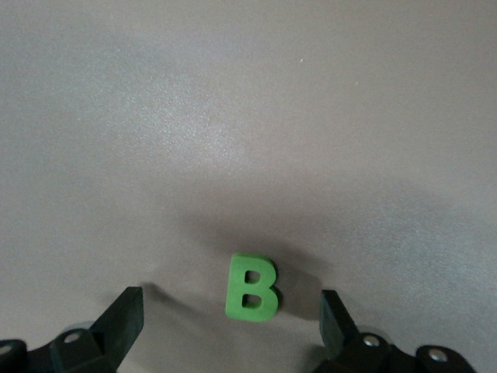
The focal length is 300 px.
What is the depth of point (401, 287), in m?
0.149
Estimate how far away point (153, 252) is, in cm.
15.1
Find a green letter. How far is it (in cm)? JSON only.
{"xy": [259, 311], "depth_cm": 14.5}
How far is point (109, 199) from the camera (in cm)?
15.0
